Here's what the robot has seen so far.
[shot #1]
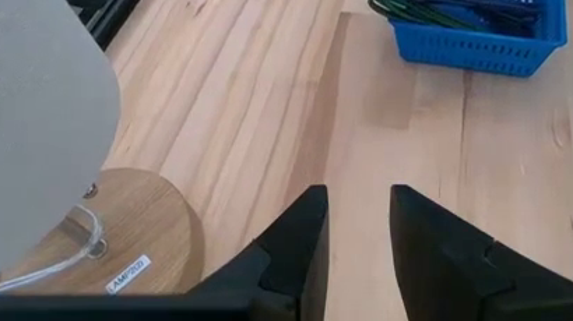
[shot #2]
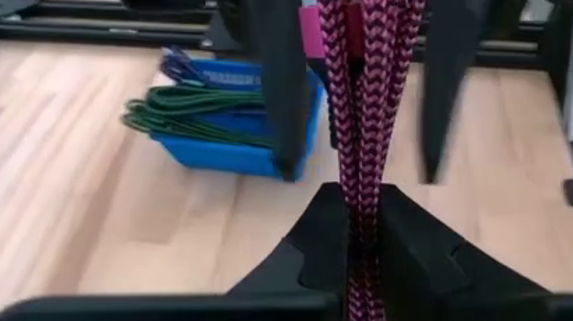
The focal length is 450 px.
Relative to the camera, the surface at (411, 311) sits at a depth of 3 inches.
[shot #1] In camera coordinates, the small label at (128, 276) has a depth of 13 inches.
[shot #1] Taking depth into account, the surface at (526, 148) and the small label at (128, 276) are 13 inches apart.
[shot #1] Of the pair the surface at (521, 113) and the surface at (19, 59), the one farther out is the surface at (521, 113).
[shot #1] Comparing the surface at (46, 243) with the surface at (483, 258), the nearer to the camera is the surface at (483, 258).
